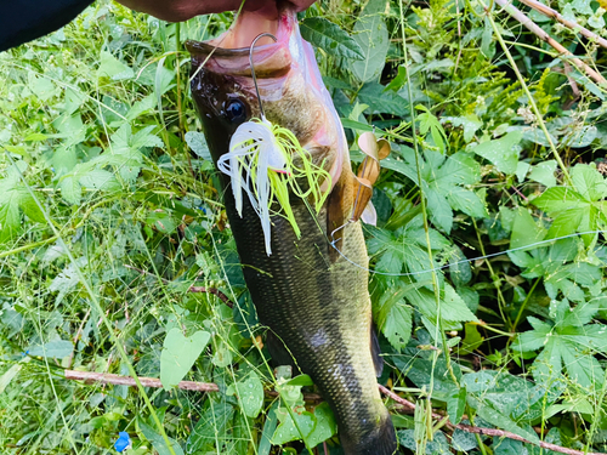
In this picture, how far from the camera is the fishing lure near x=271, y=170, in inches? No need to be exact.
Looks like 12 inches.

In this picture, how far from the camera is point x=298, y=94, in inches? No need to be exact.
Looks like 13 inches.

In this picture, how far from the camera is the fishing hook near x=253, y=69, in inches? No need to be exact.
Looks like 12 inches.

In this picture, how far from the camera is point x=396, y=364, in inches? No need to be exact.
Looks like 17 inches.

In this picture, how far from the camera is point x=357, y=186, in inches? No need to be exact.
Looks like 15 inches.

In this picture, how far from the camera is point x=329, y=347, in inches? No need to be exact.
Looks like 16 inches.

